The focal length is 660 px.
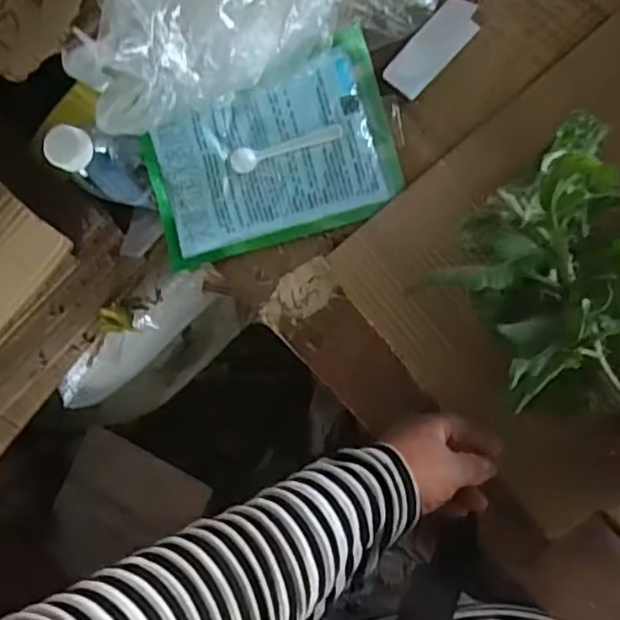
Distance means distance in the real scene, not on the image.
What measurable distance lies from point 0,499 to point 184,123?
0.977 metres

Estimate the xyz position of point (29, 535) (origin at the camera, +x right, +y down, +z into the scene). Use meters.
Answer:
(-0.540, 0.433, 1.266)

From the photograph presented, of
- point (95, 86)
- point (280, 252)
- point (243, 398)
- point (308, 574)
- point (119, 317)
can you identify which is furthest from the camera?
point (243, 398)

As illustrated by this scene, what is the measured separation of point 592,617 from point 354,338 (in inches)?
11.40

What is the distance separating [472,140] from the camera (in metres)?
0.518

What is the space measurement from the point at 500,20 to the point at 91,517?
1.040 m

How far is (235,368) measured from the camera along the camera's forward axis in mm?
1157

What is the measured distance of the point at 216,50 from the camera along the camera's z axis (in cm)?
41.1

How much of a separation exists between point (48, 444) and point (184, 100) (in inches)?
41.41

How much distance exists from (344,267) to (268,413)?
0.689 m

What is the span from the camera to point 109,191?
1.880 feet

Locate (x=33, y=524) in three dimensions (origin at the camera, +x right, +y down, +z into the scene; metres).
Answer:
(-0.533, 0.413, 1.267)

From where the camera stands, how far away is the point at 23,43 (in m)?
0.528

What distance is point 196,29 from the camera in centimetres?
40.4

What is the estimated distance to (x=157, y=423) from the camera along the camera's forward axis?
1.140m

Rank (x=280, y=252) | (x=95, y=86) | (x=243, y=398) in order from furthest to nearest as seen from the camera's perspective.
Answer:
(x=243, y=398)
(x=280, y=252)
(x=95, y=86)

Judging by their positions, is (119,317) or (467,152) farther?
(119,317)

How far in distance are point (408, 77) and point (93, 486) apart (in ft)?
3.076

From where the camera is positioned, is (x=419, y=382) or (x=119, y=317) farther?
(x=119, y=317)

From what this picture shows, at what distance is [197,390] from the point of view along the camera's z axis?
1.138 meters

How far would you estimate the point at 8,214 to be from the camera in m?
0.556

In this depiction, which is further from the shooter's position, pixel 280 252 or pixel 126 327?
pixel 126 327

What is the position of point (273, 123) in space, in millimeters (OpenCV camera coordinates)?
(-30, -150, 530)
